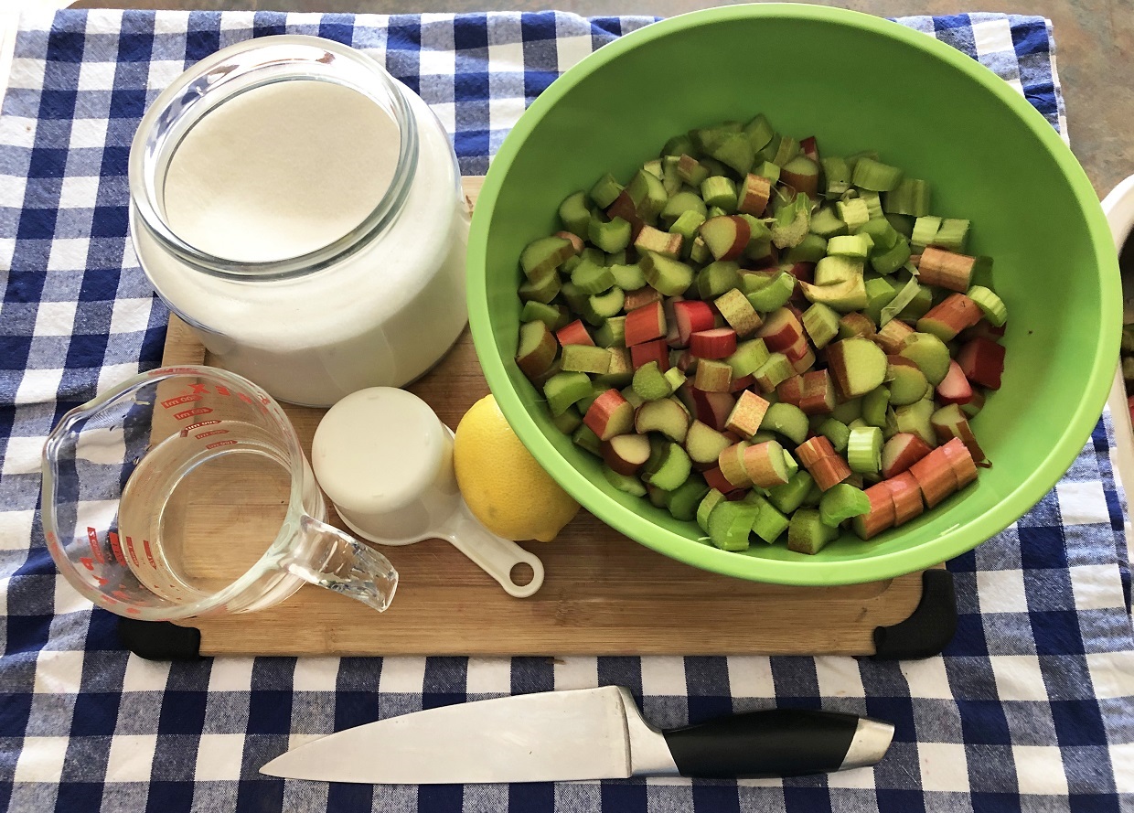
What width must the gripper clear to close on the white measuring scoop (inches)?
roughly 2.6 in
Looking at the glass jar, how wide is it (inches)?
roughly 6.9 in
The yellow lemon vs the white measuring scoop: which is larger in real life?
the white measuring scoop
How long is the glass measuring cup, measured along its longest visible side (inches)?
roughly 7.2 in
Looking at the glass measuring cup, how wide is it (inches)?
roughly 4.9 in
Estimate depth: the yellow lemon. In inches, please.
roughly 20.4 in
